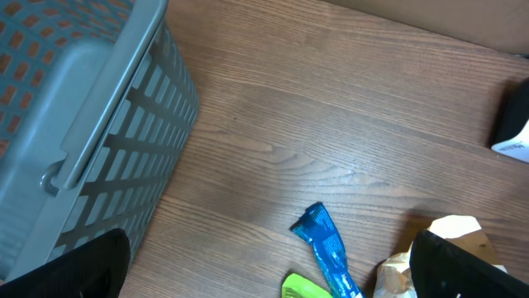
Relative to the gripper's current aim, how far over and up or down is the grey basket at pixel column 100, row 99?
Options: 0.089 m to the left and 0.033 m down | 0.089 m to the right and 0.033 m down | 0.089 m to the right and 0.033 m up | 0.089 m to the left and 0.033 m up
0.089 m to the left and 0.033 m up
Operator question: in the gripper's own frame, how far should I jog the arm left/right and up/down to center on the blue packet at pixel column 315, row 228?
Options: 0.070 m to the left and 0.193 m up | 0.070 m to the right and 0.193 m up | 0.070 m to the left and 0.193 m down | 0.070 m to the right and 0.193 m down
0.070 m to the right and 0.193 m down
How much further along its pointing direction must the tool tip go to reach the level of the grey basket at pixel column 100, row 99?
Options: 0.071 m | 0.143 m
0.071 m
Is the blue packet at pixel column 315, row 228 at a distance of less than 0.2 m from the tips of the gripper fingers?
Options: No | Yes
No
